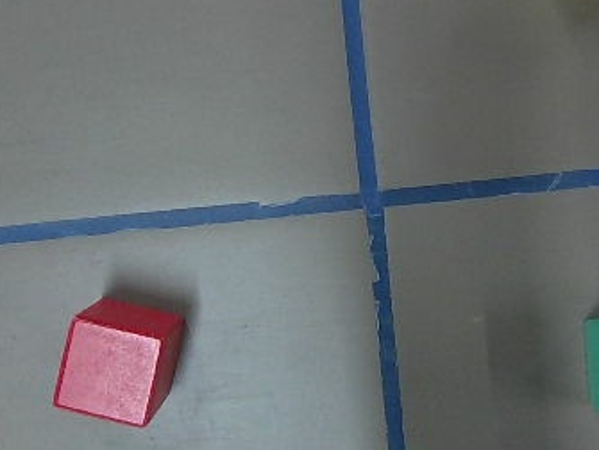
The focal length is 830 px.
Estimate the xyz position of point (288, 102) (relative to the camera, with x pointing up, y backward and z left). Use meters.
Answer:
(0.067, -0.453, 0.006)

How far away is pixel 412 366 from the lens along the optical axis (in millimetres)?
465

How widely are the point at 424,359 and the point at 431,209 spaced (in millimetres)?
84

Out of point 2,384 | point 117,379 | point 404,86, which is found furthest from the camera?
point 2,384

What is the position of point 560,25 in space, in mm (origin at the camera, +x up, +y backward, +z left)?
(109, -441, -142)

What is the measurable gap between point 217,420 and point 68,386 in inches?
3.54

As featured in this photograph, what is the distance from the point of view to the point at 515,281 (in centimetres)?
45.7

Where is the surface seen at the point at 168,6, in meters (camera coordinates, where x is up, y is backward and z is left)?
(0.119, -0.450, 0.071)

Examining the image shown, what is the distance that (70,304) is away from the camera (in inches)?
18.55

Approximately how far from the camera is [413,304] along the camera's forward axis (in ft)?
1.512

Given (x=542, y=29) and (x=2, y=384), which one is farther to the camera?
(x=2, y=384)

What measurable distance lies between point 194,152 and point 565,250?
0.697ft

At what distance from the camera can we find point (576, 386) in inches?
18.15

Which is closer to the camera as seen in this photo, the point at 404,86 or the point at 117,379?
the point at 117,379

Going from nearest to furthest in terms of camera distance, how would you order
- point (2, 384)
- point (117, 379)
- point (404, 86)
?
1. point (117, 379)
2. point (404, 86)
3. point (2, 384)

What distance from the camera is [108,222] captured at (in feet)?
1.526

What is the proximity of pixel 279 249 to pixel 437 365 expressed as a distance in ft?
0.359

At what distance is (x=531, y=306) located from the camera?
1.501ft

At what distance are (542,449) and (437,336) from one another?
0.288ft

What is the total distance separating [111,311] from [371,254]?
0.464 ft

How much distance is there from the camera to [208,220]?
0.462 meters

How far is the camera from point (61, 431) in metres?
0.479
